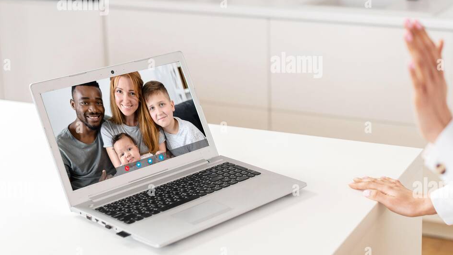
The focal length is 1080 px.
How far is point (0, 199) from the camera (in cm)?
183.6
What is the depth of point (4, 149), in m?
2.08
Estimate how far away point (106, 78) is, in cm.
184.7
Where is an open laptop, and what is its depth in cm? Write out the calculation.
Location: (139, 170)
Edge pixels: (31, 87), (250, 210)
Apparent span = √((250 − 31)² + (210 − 87)²) = 251 px
True span ≈ 42.5 cm
Depth = focal length × true span ÷ apparent span = 1080 × 42.5 ÷ 251 = 182.9 cm
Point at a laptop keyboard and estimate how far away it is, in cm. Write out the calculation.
Location: (176, 192)
Edge pixels: (98, 211), (256, 171)
Apparent span = √((256 − 98)² + (211 − 171)²) = 163 px
True span ≈ 27.3 cm
Depth = focal length × true span ÷ apparent span = 1080 × 27.3 ÷ 163 = 180.9 cm
